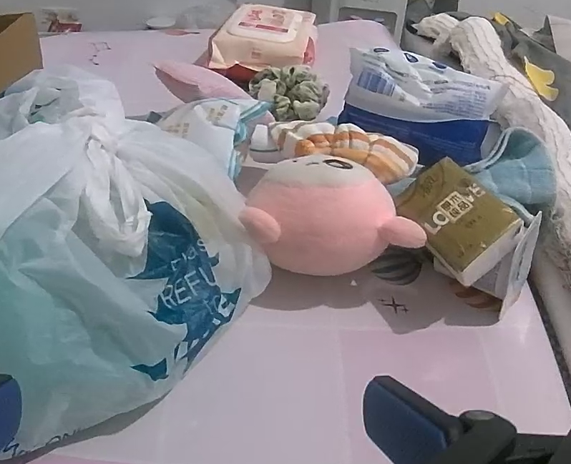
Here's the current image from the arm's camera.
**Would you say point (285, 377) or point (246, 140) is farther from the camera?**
point (246, 140)

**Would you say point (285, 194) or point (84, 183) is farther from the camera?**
point (285, 194)

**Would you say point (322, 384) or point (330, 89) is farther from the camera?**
point (330, 89)

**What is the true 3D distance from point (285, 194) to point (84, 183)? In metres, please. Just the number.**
0.114

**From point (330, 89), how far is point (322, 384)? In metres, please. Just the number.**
0.374

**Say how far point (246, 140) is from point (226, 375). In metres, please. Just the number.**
0.178

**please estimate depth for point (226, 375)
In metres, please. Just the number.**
0.287

